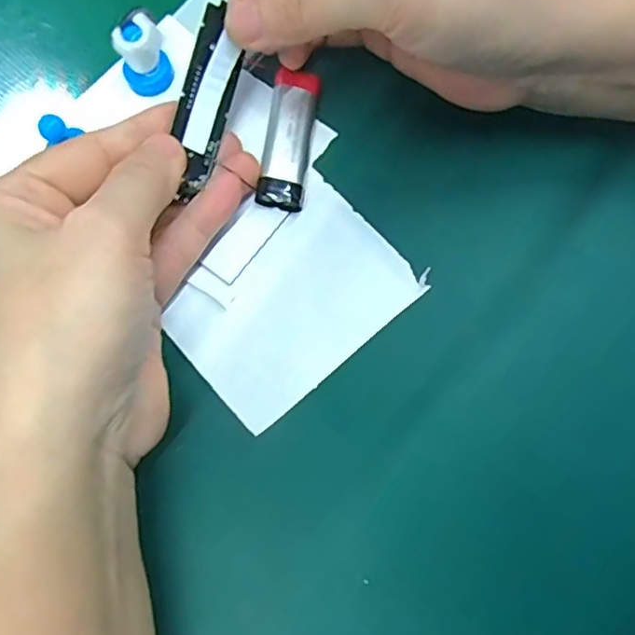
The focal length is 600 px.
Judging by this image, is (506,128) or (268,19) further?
(506,128)

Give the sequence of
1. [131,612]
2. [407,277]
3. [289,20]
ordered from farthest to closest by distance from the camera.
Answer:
1. [407,277]
2. [289,20]
3. [131,612]

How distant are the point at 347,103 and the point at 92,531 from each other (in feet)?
0.558

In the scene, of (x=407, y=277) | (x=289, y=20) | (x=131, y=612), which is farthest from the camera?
(x=407, y=277)

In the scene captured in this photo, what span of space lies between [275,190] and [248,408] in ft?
0.254

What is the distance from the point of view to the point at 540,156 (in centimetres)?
23.1

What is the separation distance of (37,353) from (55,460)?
2.5cm

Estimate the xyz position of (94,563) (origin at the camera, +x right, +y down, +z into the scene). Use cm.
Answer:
(-5.5, 6.1, 14.5)

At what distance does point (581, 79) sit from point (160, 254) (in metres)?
0.147

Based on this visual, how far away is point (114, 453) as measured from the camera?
0.516 feet

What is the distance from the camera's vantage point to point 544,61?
18.1 cm

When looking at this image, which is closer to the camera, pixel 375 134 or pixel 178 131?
pixel 178 131

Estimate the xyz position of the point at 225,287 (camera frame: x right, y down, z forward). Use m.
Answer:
(-0.033, -0.011, 0.214)

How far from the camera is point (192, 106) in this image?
0.203 m

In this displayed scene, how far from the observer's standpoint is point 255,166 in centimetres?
21.2

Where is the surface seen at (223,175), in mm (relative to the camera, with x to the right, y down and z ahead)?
(-32, -48, 203)

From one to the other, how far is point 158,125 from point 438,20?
9.4 centimetres

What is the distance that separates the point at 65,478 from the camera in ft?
0.461

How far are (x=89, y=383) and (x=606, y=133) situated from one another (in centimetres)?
20.0

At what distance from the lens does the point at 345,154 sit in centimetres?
23.5

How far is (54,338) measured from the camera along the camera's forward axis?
139 millimetres

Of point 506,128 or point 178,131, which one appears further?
point 506,128

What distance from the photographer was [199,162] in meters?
0.207
